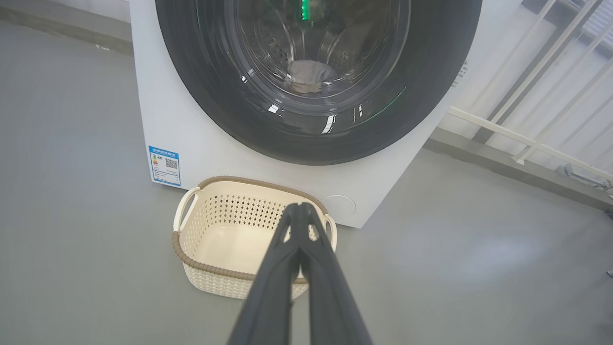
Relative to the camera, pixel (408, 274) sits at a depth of 0.612 m.
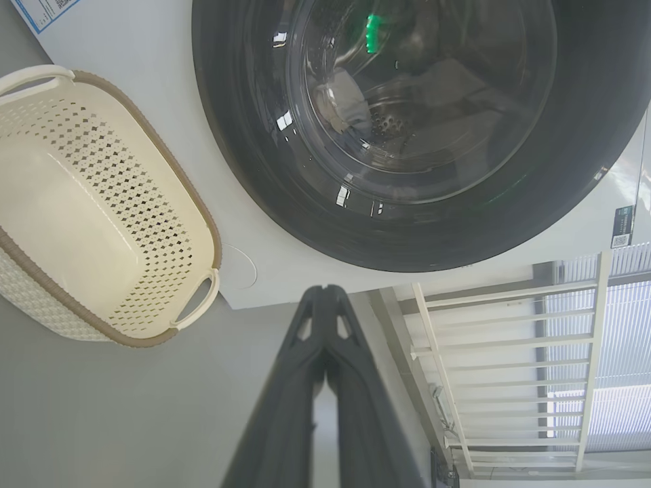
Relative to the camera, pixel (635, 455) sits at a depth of 1.713 m.
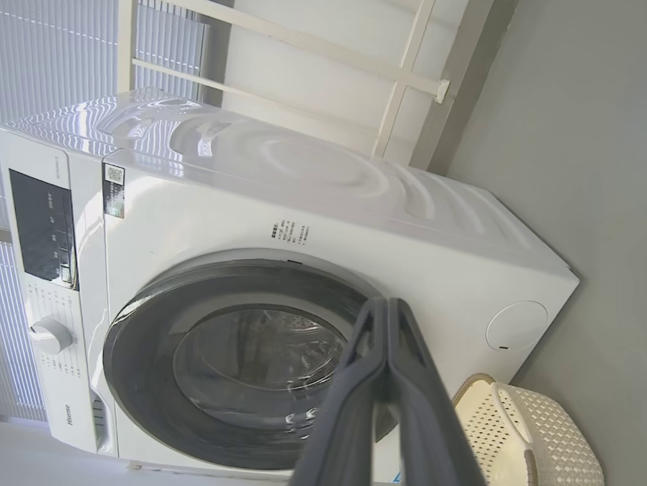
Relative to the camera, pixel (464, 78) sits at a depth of 0.970 m.
